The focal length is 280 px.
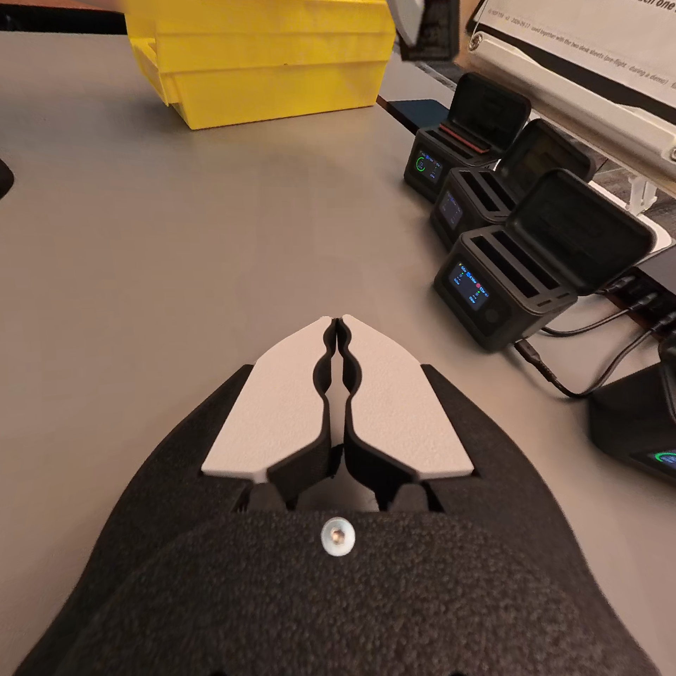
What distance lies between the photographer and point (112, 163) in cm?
26.5

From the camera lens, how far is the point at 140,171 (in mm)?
264

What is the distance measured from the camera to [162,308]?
190mm

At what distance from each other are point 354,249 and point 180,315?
14.6cm

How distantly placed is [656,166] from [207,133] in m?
0.394

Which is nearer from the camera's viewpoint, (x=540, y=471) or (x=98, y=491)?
(x=98, y=491)

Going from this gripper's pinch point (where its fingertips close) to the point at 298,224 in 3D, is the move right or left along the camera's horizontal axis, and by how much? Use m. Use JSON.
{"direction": "left", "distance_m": 0.035}

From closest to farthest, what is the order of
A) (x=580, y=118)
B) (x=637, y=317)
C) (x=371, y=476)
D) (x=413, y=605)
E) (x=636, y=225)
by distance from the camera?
1. (x=413, y=605)
2. (x=371, y=476)
3. (x=636, y=225)
4. (x=580, y=118)
5. (x=637, y=317)

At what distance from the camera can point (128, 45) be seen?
0.418m

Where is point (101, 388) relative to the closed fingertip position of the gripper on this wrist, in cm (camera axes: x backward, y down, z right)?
(-1.3, 3.7, -13.2)

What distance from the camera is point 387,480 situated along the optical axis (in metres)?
0.068

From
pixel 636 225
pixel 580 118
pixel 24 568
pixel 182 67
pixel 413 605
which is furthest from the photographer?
pixel 182 67

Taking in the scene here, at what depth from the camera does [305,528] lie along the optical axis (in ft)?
0.166

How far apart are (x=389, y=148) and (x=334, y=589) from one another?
41.7cm

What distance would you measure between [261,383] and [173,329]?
0.127 meters

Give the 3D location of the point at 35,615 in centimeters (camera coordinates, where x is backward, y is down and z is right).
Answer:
(-10.9, 10.7, -11.7)

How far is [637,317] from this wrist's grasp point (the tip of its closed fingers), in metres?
0.278

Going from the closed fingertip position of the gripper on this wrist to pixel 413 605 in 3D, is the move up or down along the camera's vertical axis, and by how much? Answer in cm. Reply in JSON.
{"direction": "down", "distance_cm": 4.8}

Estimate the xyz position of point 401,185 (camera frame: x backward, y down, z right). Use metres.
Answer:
(-0.311, -0.167, 0.069)

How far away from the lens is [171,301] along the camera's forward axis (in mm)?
194

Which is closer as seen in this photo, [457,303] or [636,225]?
[636,225]

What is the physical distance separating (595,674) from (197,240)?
0.268m

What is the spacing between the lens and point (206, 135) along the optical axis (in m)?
0.314

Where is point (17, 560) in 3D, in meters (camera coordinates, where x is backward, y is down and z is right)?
(-0.117, 0.092, -0.132)

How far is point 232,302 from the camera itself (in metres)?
0.200

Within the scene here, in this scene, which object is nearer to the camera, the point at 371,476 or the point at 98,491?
the point at 371,476

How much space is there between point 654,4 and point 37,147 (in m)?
0.490
